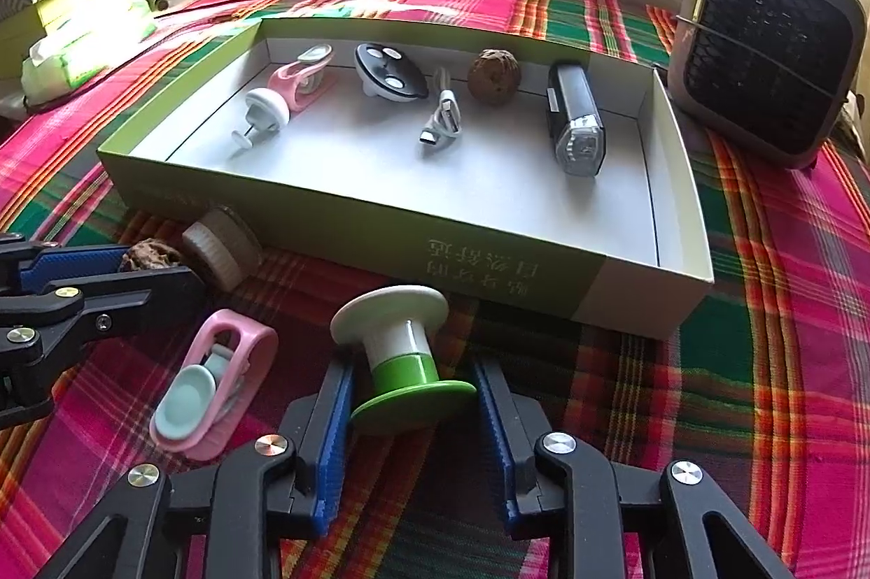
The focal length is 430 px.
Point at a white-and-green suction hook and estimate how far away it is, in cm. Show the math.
Position in the image: (390, 320)
Edge pixels: (385, 288), (419, 427)
Apparent span = √((419 - 385)² + (427 - 288)²) = 143 px
Actual span ≈ 3.7 cm
Distance = focal length · actual span / apparent span = 430 · 3.7 / 143 = 11.1 cm
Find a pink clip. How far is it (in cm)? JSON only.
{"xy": [200, 412], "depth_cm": 9.8}
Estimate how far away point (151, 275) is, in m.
0.112
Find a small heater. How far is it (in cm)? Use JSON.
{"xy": [752, 83], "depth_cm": 17.0}
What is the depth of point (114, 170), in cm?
15.5
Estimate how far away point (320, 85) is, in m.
0.232
